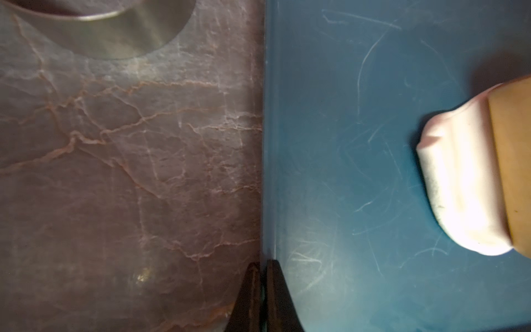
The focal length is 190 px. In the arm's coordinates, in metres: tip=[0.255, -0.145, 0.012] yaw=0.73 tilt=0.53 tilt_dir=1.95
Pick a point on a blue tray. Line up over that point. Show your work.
Blue tray: pixel (369, 65)
Where the gripper would land: (263, 268)
Offset right in the picture ≈ 0.061 m
Offset up in the picture ≈ 0.103 m
Picture right, in the arm's axes = (cos(yaw), sin(yaw)) = (cos(0.73), sin(0.73)) = (0.745, 0.667)
Picture up, in the arm's axes = (-sin(yaw), cos(yaw)) = (-0.667, 0.745)
Move = offset right * picture right + offset up * picture up = 0.061 * (0.745, 0.667) + 0.103 * (-0.667, 0.745) = (-0.023, 0.117) m
Target = tip + move = (0.255, -0.145) + (-0.023, 0.117) = (0.232, -0.028) m
Distance to move = sqrt((-0.023)^2 + 0.117^2) = 0.119 m
Lined up before moving (within 0.02 m)? 0.119 >= 0.02, so no
